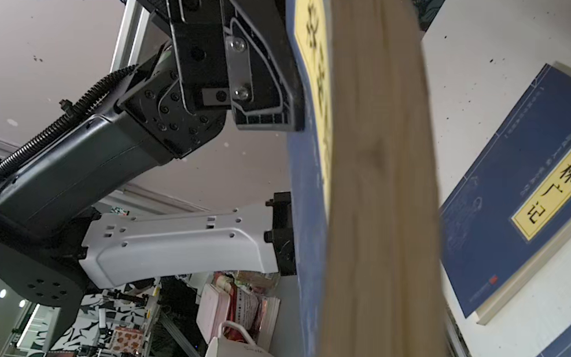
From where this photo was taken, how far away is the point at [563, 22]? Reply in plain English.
The camera is separated from the point at [563, 22] by 34.0 centimetres.
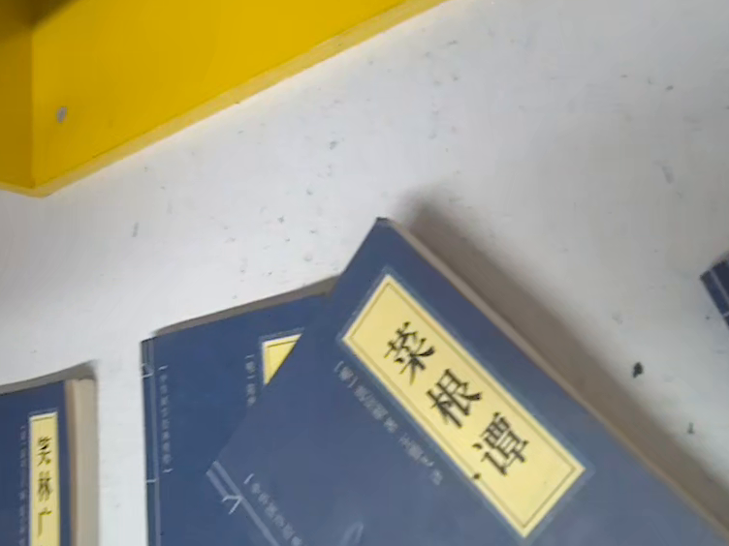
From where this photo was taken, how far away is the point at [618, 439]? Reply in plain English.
The camera is separated from the point at [618, 439] by 19.7 centimetres.
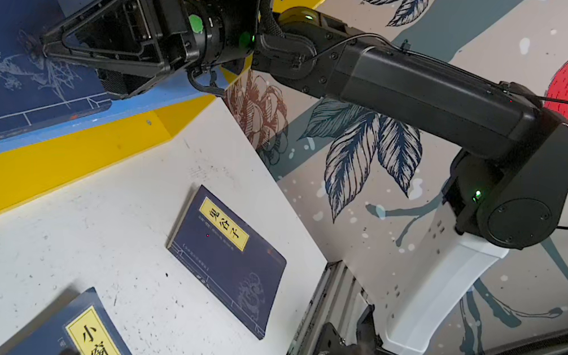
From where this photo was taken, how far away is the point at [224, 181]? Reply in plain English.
The camera is separated from the point at [224, 181] by 68.0 centimetres.
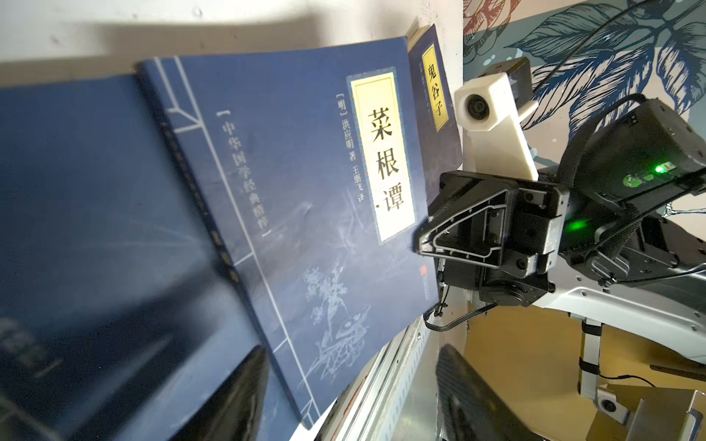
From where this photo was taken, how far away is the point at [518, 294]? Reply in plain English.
The camera is separated from the point at [518, 294] by 34.8 centimetres.
